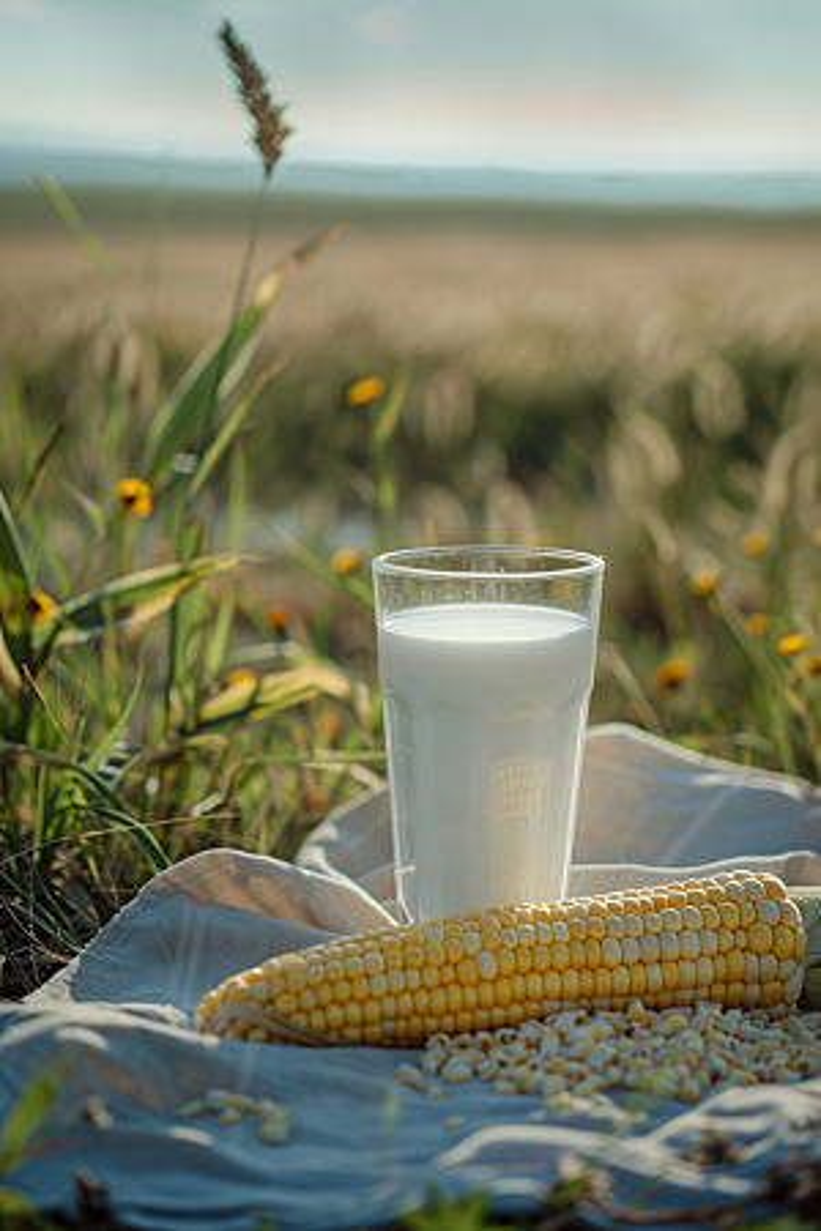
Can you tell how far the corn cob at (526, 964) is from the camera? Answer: 0.576 metres.
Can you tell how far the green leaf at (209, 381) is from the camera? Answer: 0.740 metres.
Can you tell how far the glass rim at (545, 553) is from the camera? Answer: 0.664 metres.
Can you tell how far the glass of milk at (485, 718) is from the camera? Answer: 0.627 metres.
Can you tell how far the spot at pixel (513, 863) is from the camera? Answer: 0.637 metres.
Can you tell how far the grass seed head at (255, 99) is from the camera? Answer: 0.651 metres.
